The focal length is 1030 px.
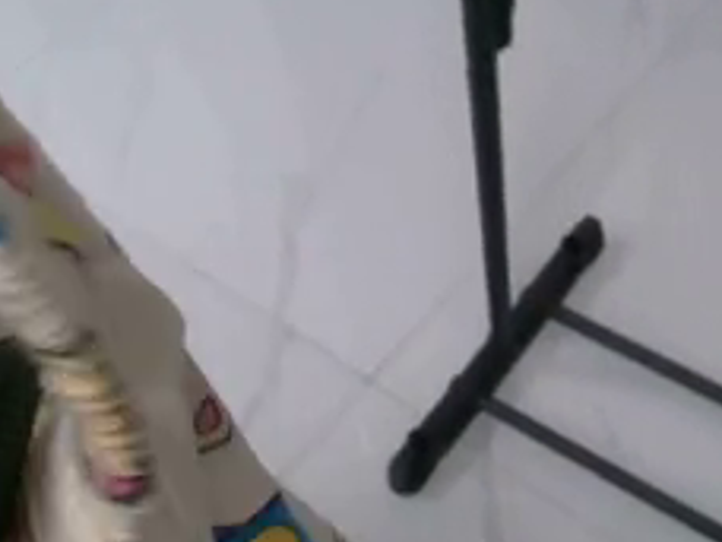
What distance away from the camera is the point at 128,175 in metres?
1.429

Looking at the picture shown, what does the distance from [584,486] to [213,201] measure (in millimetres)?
619

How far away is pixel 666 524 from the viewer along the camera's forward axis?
1042 millimetres

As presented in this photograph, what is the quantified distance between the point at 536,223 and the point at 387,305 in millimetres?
214

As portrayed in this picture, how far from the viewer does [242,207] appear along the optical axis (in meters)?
1.367

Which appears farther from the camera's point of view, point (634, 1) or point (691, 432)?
point (634, 1)

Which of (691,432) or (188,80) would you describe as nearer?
(691,432)

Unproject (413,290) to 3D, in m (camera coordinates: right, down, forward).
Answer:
(0.063, 0.025, 1.255)

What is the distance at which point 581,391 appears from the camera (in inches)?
44.96

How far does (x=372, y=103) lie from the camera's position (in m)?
1.439

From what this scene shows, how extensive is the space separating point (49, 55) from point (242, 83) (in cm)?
32.4

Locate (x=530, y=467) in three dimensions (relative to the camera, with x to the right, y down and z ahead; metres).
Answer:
(0.183, 0.214, 1.101)

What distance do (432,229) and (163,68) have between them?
51.1cm

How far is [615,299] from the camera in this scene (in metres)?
1.204

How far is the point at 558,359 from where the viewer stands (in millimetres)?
1169

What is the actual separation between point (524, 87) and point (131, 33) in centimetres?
60.4

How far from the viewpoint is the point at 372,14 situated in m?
1.540

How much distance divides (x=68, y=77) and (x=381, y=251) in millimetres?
594

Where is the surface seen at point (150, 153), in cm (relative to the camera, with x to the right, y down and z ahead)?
(-29.4, -16.1, 144.7)

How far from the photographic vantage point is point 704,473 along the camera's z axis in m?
1.066
